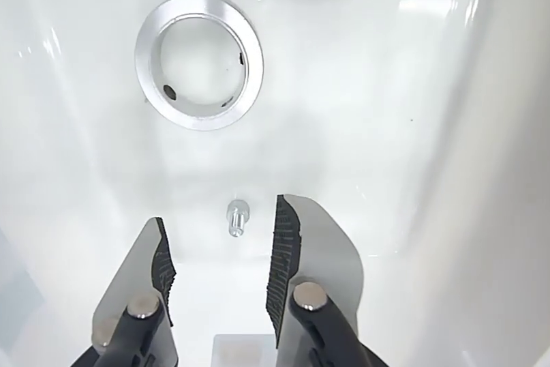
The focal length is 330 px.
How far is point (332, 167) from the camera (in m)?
0.167
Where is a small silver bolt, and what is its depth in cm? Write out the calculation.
Location: (238, 211)
Endpoints: (238, 199), (238, 237)
Size in the image = 237 - 199 = 38 px
Physical size ≈ 2.0 cm
Distance from the camera = focal length * physical size / size in the image = 330 * 2.0 / 38 = 17.4 cm
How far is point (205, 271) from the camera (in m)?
0.214
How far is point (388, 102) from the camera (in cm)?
14.6
